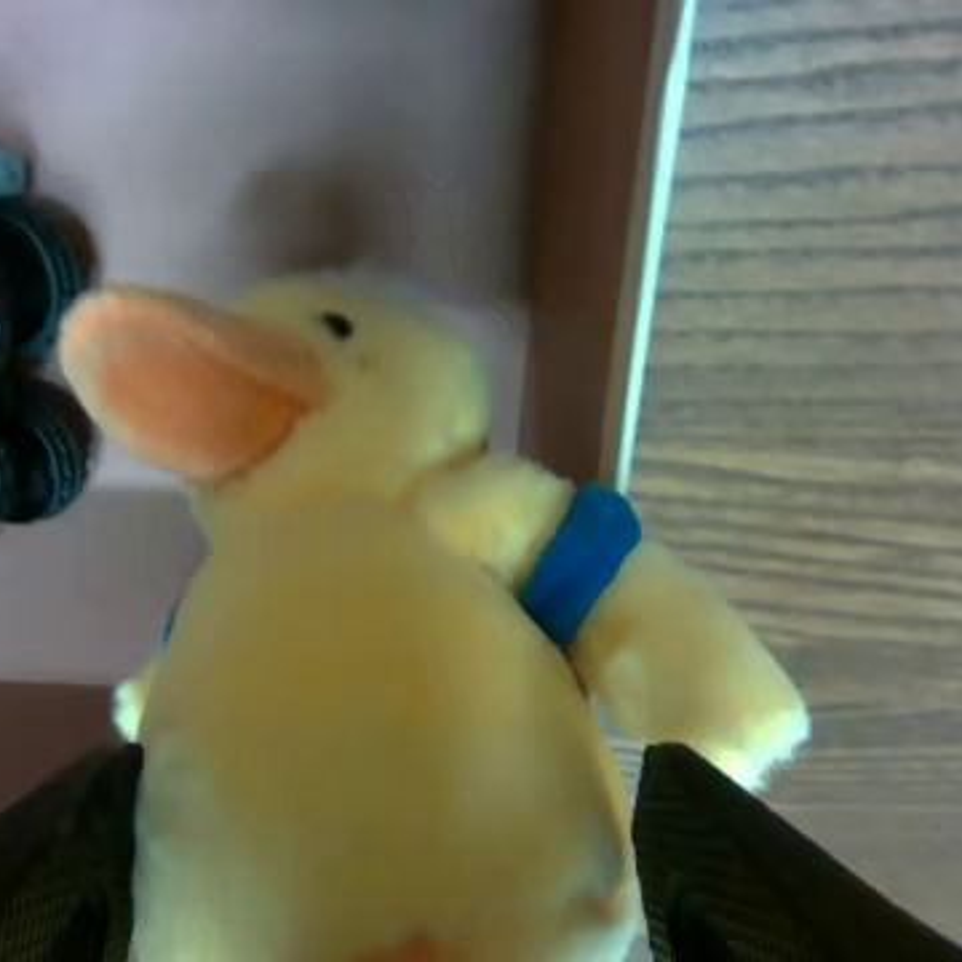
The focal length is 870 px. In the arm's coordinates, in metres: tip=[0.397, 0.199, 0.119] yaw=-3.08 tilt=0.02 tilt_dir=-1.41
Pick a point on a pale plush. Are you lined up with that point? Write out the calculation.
Pale plush: at (380, 803)
Spot straight below the gripper: (375, 795)
Error right in the picture ≈ 0.001 m
Error up in the picture ≈ 0.005 m
Picture right, in the arm's axes = (cos(yaw), sin(yaw)) = (cos(-3.08), sin(-3.08)) = (-0.998, -0.062)
Picture up, in the arm's axes = (-sin(yaw), cos(yaw)) = (0.062, -0.998)
Move = error right × picture right + error up × picture up = 0.001 × (-0.998, -0.062) + 0.005 × (0.062, -0.998) = (-0.001, -0.005) m
Goal = tip + move = (0.397, 0.199) + (-0.001, -0.005) = (0.396, 0.194) m
Length of the move = √((-0.001)² + (-0.005)²) = 0.005 m
Lined up (within 0.02 m)? 0.005 < 0.02, so yes
